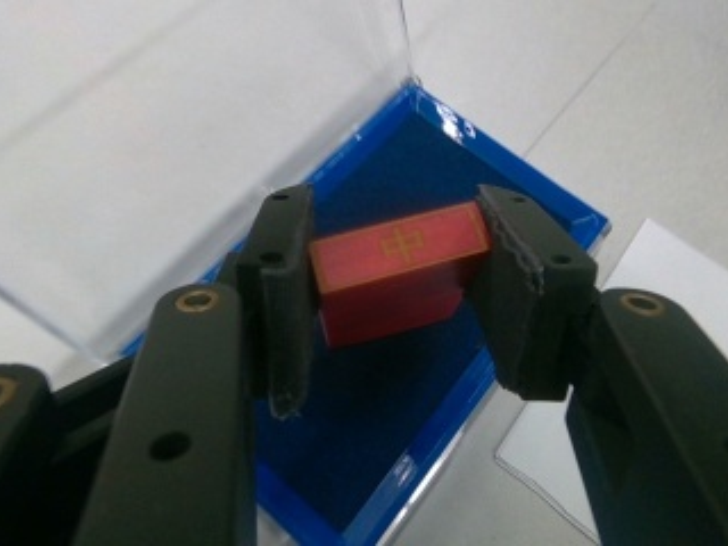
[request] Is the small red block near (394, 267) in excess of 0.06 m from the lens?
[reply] yes
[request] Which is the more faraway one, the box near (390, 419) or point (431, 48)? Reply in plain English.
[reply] Point (431, 48) lies farther out.
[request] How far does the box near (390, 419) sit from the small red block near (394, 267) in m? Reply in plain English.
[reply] Estimated: 0.055 m.
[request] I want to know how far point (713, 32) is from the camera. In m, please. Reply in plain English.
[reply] That's 0.222 m.
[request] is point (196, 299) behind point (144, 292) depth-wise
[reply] no
